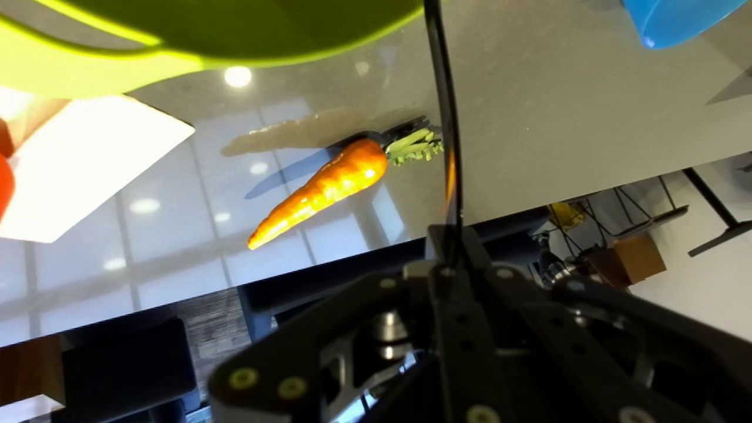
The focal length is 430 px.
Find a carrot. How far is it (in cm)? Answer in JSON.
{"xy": [353, 171], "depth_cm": 36.2}
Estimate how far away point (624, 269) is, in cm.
345.0
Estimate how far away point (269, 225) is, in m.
0.358
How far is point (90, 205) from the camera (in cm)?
31.7
